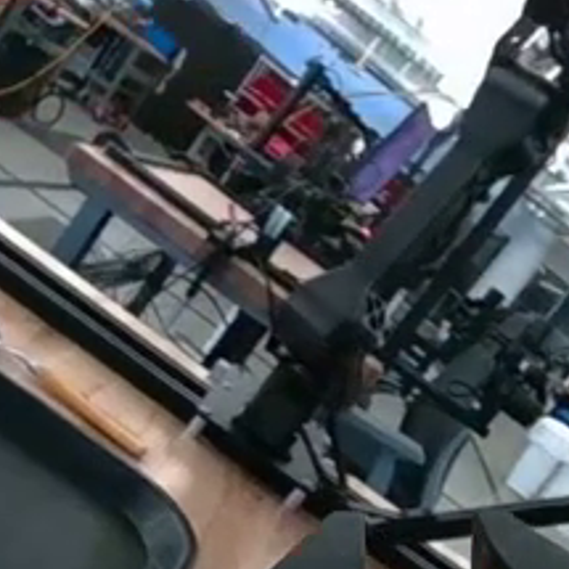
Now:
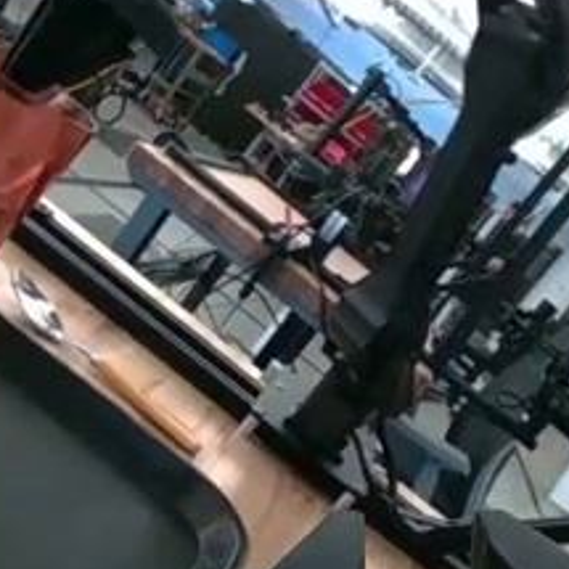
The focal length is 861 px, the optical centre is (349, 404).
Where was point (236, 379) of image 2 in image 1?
[182, 380]
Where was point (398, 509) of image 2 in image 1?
[349, 502]
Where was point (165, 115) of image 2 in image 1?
[106, 114]
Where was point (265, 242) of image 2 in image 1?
[210, 240]
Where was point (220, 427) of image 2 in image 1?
[166, 429]
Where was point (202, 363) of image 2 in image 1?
[146, 366]
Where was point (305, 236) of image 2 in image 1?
[250, 233]
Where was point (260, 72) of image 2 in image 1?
[201, 68]
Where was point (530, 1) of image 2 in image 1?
moved
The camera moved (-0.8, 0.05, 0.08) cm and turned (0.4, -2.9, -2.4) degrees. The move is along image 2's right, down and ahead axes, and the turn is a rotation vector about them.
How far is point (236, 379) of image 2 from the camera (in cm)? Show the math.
In image 1: (182, 380)
Lens distortion: small
With the camera's turn undone = (182, 380) rotated by (-0.4, 2.9, 2.4) degrees = (228, 380)
Shift in x = 228 - 236 = -8 px, too small to triangulate
Depth ≈ 81.1 cm
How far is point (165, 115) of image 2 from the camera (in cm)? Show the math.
In image 1: (106, 114)
Lens distortion: small
With the camera's turn undone = (106, 114) rotated by (-0.4, 2.9, 2.4) degrees = (165, 115)
Shift in x = 165 - 165 = 0 px, too small to triangulate
Depth ≈ 484.4 cm
